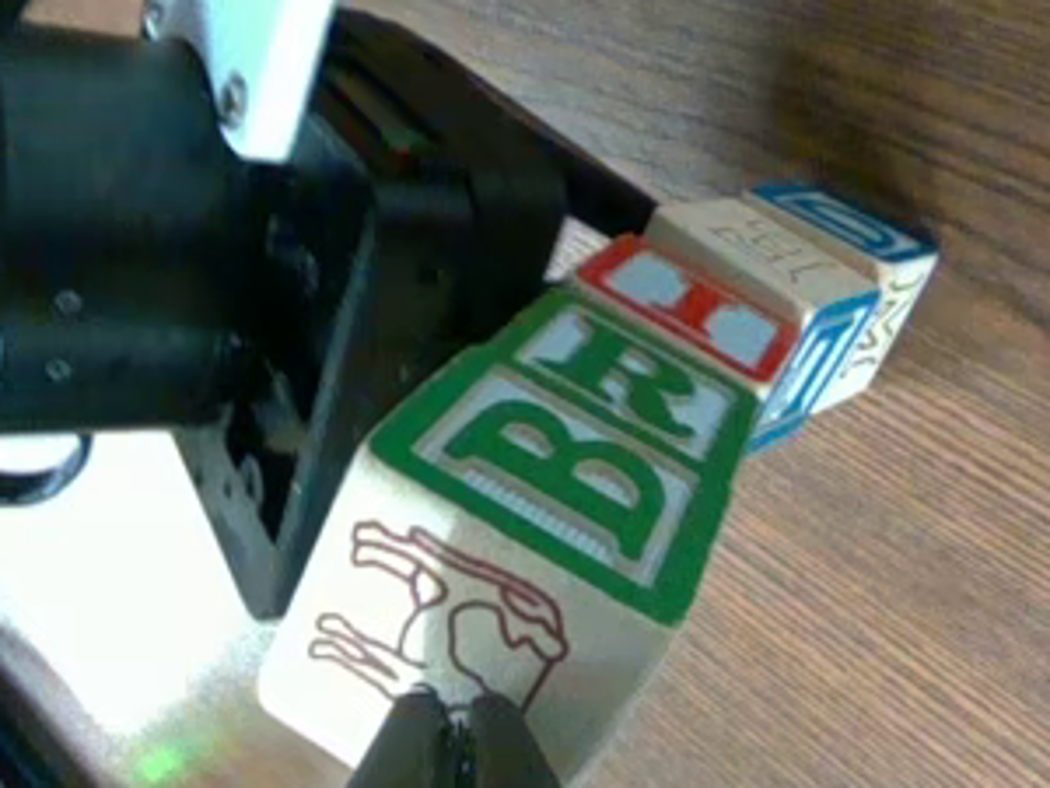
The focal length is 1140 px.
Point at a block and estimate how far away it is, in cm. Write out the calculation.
Location: (523, 527)
Edges: (351, 475), (676, 630)
Span in the image = sqrt((676 - 351)^2 + (630 - 475)^2) = 360 px
Real span: about 3.1 cm
Distance from the camera = focal length * real span / span in the image = 1140 * 3.1 / 360 = 9.8 cm
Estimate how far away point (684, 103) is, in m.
0.24
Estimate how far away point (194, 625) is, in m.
0.37
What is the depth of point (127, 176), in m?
0.14
